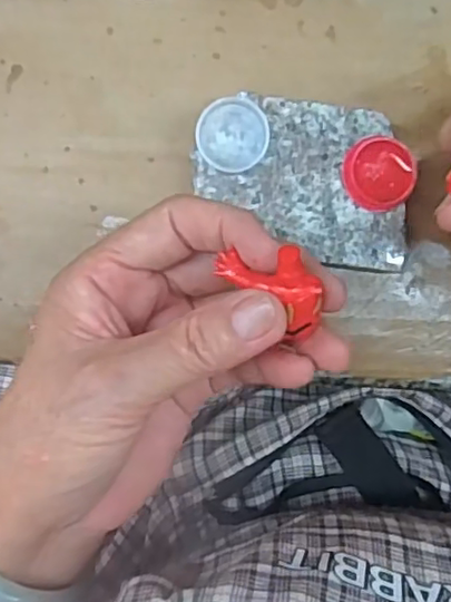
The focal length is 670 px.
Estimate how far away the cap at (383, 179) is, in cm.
25.6
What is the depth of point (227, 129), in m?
0.249
